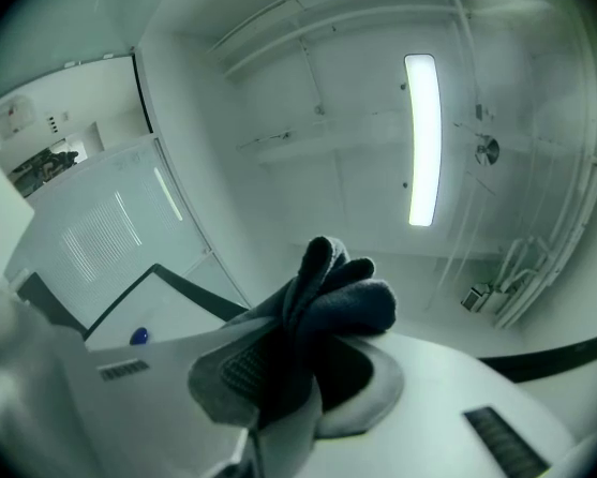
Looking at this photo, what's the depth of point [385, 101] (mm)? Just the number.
1216
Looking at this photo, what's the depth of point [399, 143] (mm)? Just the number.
1420
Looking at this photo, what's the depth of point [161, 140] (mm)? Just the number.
1051
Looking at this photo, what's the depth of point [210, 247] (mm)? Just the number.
1640
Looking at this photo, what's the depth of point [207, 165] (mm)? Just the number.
1521
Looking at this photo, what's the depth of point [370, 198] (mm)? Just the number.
1945
